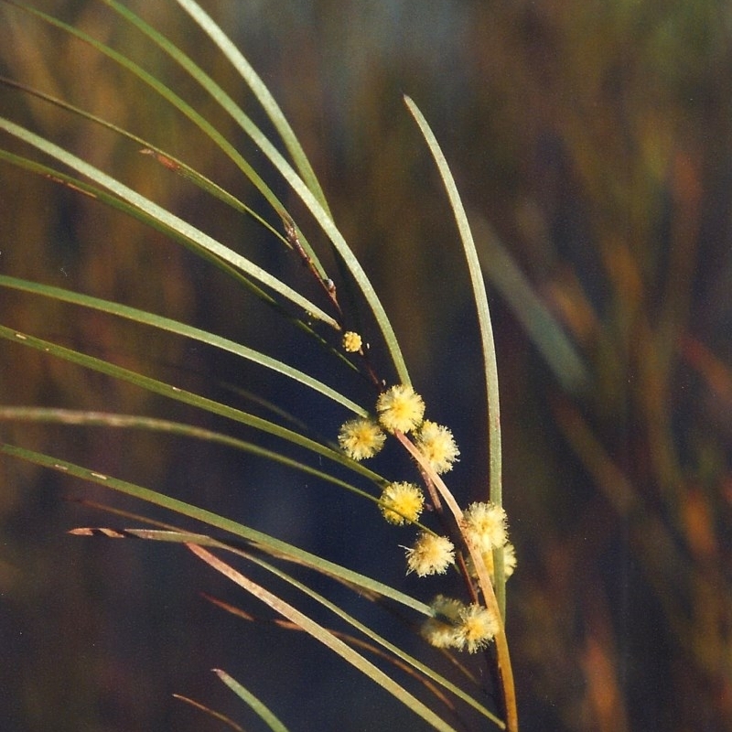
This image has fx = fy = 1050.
In real life, the long slender leaf at [485, 330] is about 76 millimetres long.
In real life, the flower cluster at [412, 504] is about 50 millimetres long.
The estimated width of the flower cluster at [412, 504] is 16 millimetres.
The distance separating the long slender leaf at [485, 330] and the flower cluster at [412, 504] is roughly 28 millimetres.
